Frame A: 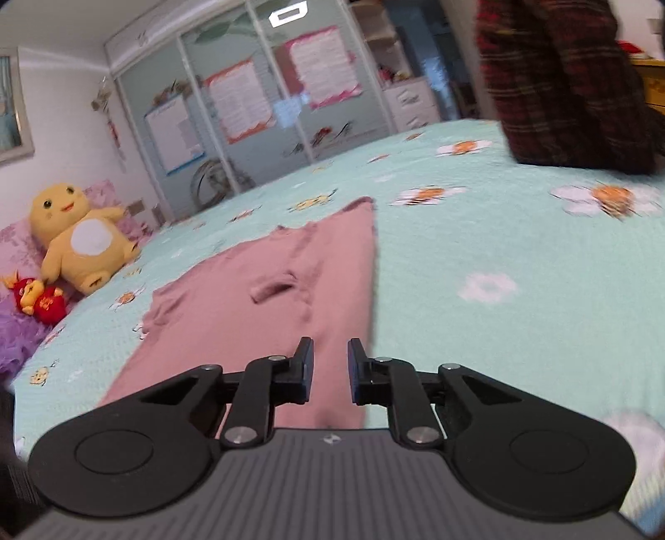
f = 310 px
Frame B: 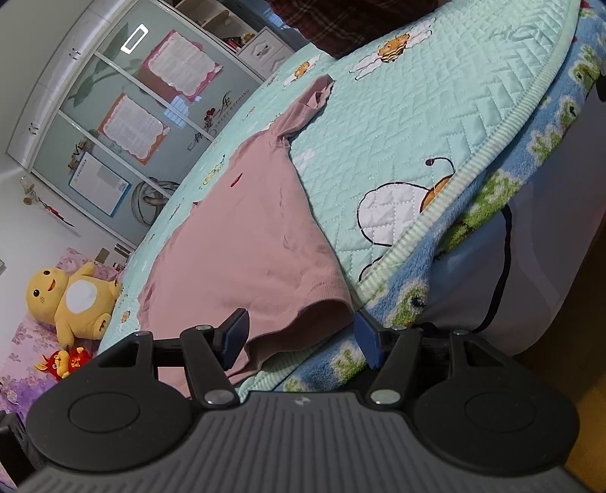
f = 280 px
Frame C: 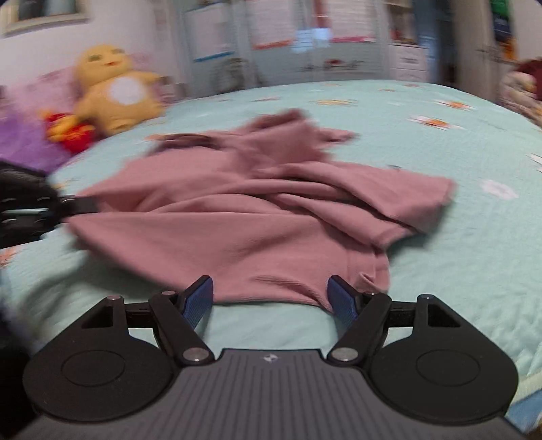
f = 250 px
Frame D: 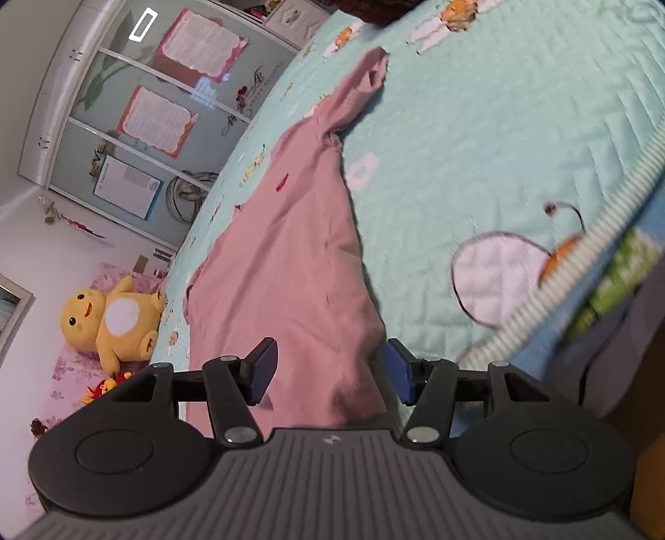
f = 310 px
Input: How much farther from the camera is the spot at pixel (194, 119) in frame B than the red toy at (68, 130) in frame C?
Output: 134.9 cm
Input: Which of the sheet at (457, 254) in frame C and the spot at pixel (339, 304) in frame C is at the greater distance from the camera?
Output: The sheet at (457, 254) in frame C
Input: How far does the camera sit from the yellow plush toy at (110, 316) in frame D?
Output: 126.3 cm
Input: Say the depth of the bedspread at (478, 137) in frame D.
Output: 18.9 cm
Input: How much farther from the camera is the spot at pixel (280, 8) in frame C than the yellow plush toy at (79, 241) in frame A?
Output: 70.6 cm
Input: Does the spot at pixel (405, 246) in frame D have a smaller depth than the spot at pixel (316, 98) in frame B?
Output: Yes
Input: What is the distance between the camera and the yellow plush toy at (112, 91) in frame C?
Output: 101.3 cm
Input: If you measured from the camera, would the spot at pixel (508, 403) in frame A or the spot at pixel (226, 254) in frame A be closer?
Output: The spot at pixel (508, 403) in frame A
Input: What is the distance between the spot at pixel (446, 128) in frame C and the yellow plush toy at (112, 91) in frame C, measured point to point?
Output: 144.9 cm
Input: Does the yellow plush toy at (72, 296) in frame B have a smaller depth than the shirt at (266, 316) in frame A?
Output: No
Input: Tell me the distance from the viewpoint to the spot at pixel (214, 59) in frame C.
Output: 214.2 cm
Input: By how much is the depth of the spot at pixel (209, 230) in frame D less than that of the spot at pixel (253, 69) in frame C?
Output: 112.9 cm
